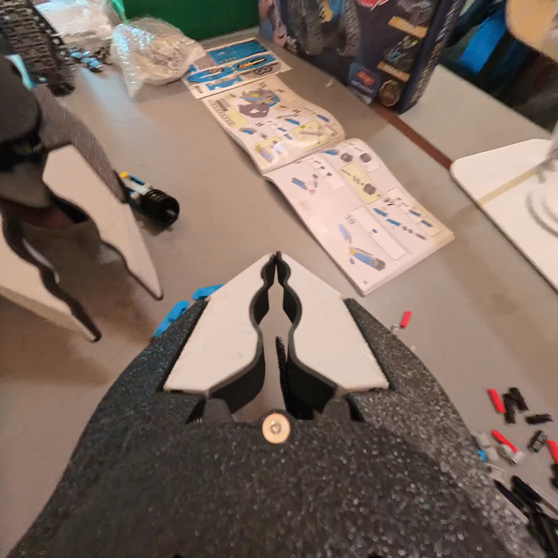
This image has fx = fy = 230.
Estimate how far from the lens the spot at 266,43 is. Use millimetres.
426 mm, roughly.
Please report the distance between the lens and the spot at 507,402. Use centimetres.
It's roughly 17.9 cm from the lens.
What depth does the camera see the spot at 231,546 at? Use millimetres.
Maybe 37 mm.
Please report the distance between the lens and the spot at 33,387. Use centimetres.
It's roughly 18.2 cm from the lens.
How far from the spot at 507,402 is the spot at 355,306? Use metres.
My estimate is 0.188 m.
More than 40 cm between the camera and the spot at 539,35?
no
